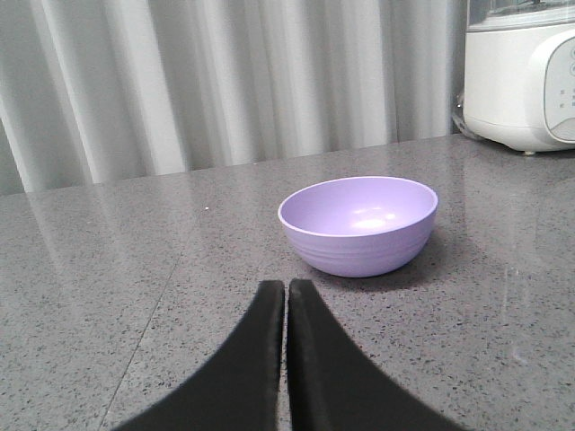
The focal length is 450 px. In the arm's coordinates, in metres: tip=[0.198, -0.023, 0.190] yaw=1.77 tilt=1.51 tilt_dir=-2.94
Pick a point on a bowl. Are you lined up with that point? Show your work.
Bowl: pixel (358, 226)
Where the gripper would land if lowered vertically: below the picture
Error right in the picture ≈ 0.057 m
Error up in the picture ≈ 0.293 m
Picture right, in the arm's axes = (cos(yaw), sin(yaw)) = (cos(1.77), sin(1.77)) = (-0.198, 0.980)
Picture up, in the arm's axes = (-sin(yaw), cos(yaw)) = (-0.980, -0.198)
Move = error right × picture right + error up × picture up = 0.057 × (-0.198, 0.980) + 0.293 × (-0.980, -0.198) = (-0.298, -0.002) m
Goal = tip + move = (0.198, -0.023) + (-0.298, -0.002) = (-0.100, -0.025) m
Distance to move = √((-0.298)² + (-0.002)²) = 0.298 m
Lined up (within 0.02 m)? 0.298 ≥ 0.02, so no
